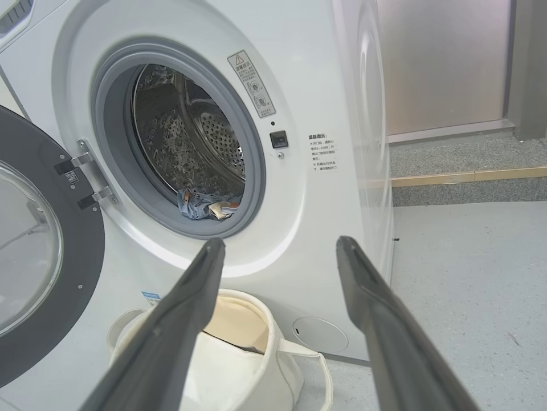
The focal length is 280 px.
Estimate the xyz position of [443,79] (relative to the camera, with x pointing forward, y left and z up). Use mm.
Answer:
(1073, -668, 495)

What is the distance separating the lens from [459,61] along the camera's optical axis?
1.03 m

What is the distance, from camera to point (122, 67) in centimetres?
42.3

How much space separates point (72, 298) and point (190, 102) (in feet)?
1.91

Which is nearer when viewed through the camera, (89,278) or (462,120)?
(89,278)

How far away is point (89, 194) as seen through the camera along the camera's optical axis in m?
0.55

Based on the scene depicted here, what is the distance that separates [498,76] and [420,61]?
29.6 centimetres

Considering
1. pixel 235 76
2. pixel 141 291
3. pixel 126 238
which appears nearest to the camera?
pixel 235 76

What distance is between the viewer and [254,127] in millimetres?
391

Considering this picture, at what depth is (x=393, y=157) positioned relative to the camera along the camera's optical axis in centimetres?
114.6

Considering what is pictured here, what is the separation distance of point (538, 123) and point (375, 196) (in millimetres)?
977

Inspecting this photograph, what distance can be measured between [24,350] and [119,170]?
338mm

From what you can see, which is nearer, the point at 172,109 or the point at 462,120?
the point at 172,109

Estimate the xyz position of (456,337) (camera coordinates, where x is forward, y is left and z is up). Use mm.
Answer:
(565, -379, -274)

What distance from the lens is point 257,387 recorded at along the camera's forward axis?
1.210 feet

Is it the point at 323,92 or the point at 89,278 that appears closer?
the point at 323,92

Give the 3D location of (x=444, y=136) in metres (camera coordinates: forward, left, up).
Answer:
(1.134, -0.706, 0.286)

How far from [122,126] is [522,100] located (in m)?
1.28

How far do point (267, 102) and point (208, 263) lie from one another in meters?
0.31

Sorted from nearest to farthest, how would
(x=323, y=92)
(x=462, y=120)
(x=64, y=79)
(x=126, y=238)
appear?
(x=323, y=92) → (x=64, y=79) → (x=126, y=238) → (x=462, y=120)

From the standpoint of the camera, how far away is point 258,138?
1.310ft

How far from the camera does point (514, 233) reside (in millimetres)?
770

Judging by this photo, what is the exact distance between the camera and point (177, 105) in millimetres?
781
